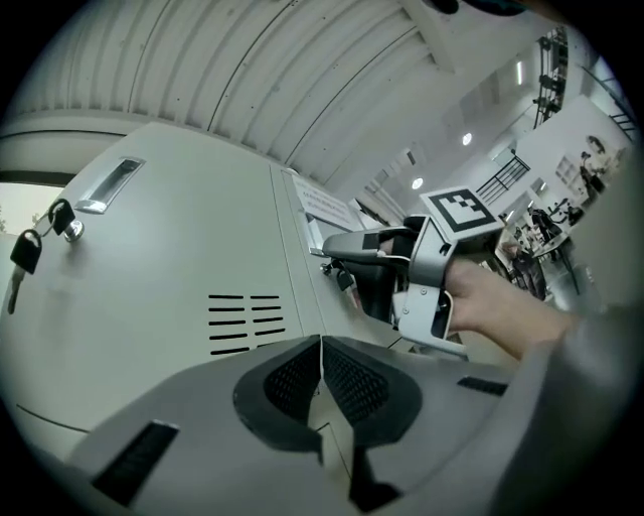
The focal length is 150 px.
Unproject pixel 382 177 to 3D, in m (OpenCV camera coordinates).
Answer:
(2.011, -2.620, 4.338)

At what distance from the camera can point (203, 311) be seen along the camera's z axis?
3.91 inches

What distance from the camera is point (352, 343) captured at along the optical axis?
0.310 feet

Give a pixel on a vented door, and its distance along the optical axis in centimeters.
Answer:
(181,293), 9.4 centimeters

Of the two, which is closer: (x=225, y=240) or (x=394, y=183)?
(x=225, y=240)

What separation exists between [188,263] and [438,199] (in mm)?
242

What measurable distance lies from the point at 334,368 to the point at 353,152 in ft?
5.733

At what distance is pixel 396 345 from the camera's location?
0.777ft

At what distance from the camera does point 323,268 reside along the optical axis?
0.738 feet

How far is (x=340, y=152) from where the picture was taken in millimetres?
1341

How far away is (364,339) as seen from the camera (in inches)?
7.71

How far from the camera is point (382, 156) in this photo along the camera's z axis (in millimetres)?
1204

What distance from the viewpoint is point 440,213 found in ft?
0.376

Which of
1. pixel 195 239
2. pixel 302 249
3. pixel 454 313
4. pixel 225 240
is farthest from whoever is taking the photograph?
pixel 302 249

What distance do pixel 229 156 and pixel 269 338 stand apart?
12.65 inches

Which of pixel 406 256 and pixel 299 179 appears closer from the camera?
pixel 406 256

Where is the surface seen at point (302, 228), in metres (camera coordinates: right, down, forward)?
(-0.030, -0.053, 0.253)

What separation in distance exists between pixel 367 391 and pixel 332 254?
14.4 centimetres
